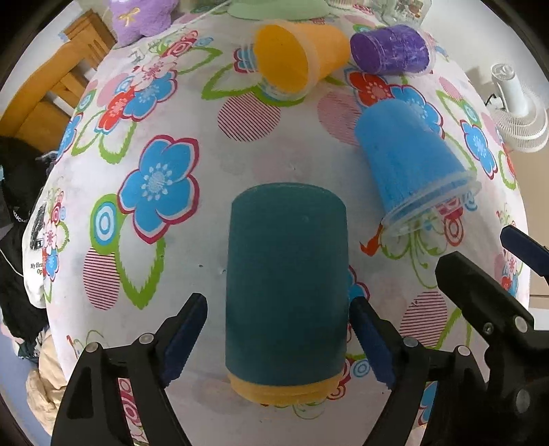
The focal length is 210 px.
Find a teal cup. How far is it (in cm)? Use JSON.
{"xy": [287, 288], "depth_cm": 8.7}
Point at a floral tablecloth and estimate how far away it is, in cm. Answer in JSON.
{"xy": [261, 144], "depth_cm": 15.3}
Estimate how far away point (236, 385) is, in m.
0.088
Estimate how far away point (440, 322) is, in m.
0.134
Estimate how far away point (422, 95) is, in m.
0.162
